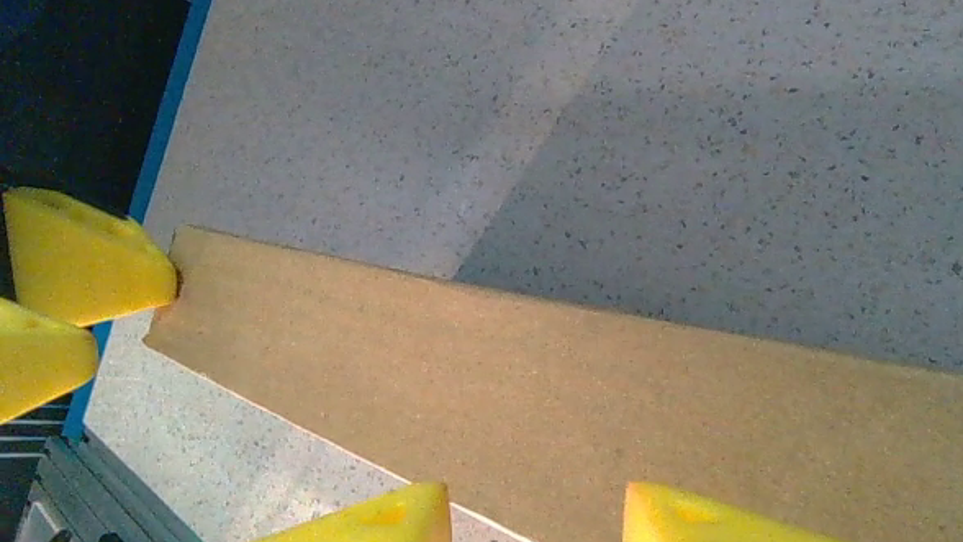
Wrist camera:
Question: I need to line up with the box seen at (624, 400). How far sideways?
Answer: Around 0.7 inches right.

Question: How much does the wrist need to advance for the fingertips to be even with the box seen at (624, 400)?
Answer: 1.3 inches along the approach axis.

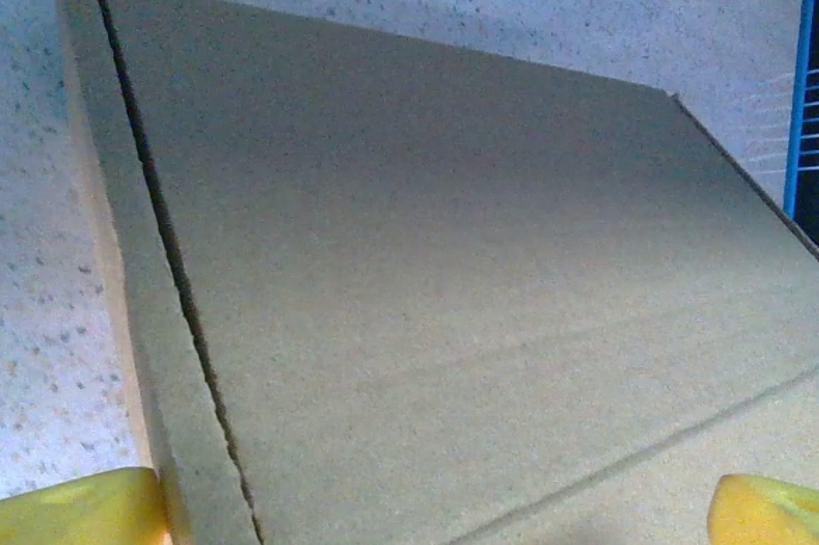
Question: How much does the wrist need to advance for the fingertips to be even with the box seen at (441, 289)?
Answer: 1.9 inches along the approach axis.

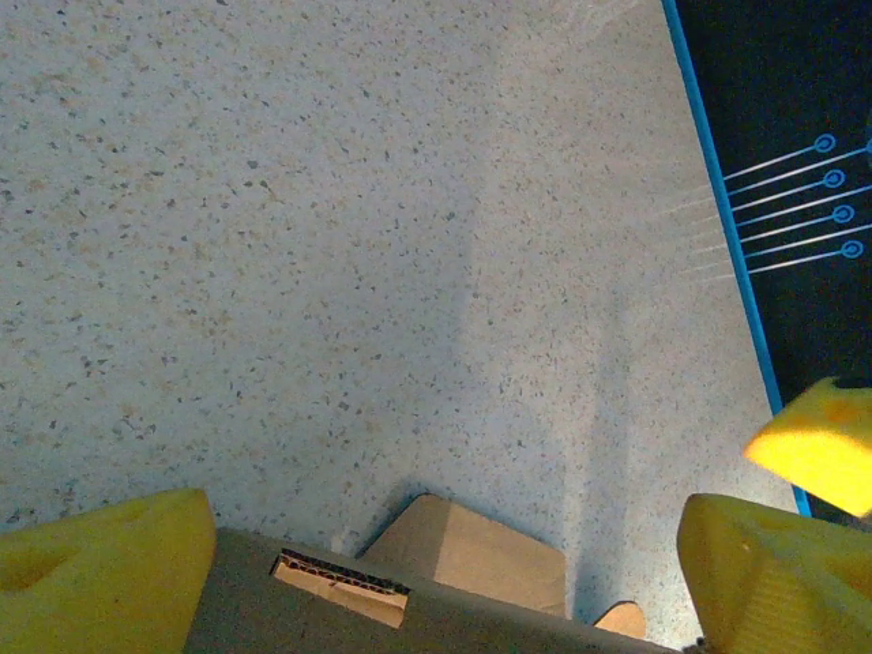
Question: How much does the wrist need to advance for the fingertips to be even with the cardboard seen at (463, 553)?
Answer: 4.1 inches along the approach axis.

